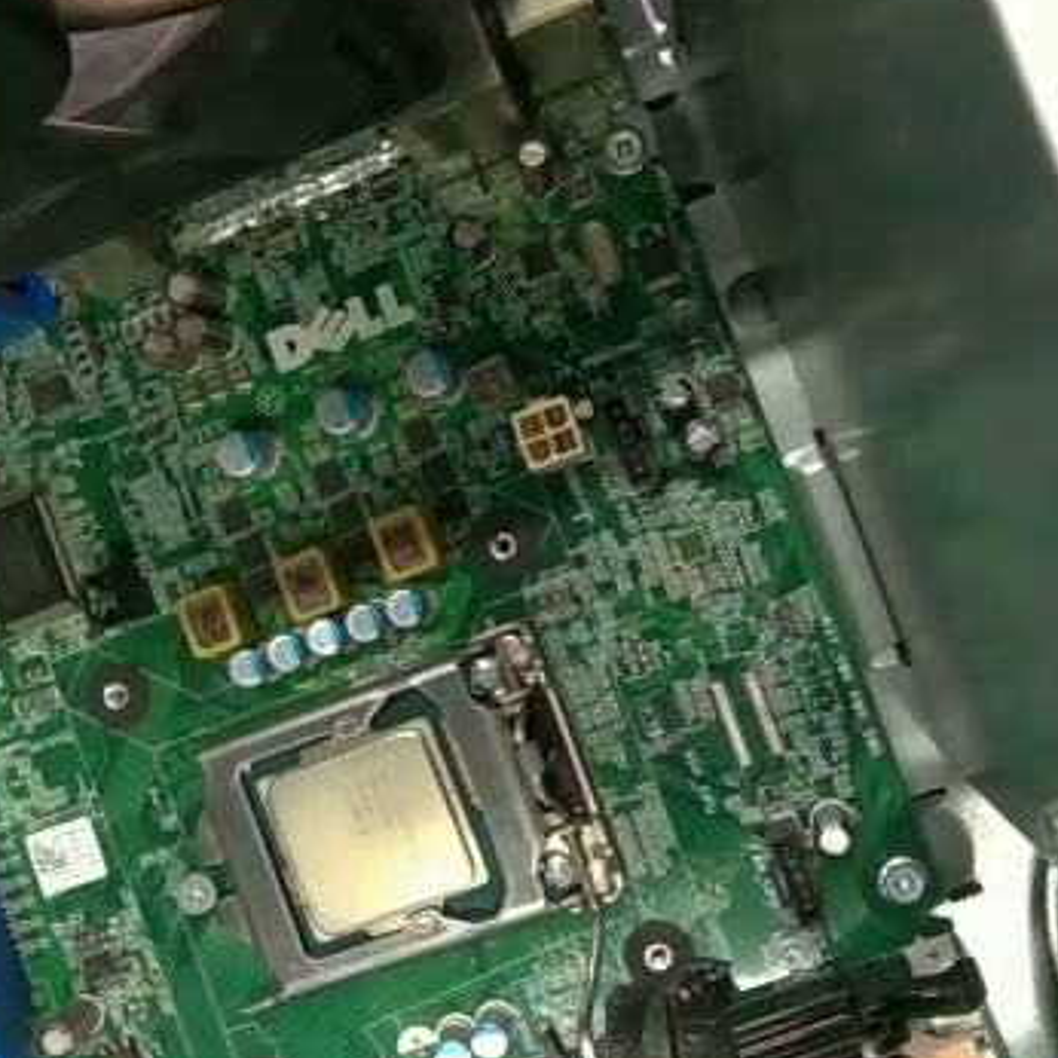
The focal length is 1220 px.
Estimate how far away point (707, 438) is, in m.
0.196
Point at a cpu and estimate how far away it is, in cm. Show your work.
Position in the image: (365, 821)
Edges: (282, 871), (457, 800)
Size in pixels = sqrt((457 - 282)^2 + (871 - 800)^2) = 189 px
Physical size ≈ 3.3 cm
Depth = focal length * physical size / size in pixels = 1220 * 3.3 / 189 = 21.3 cm
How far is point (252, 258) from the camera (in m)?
0.215
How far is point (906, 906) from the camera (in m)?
0.204
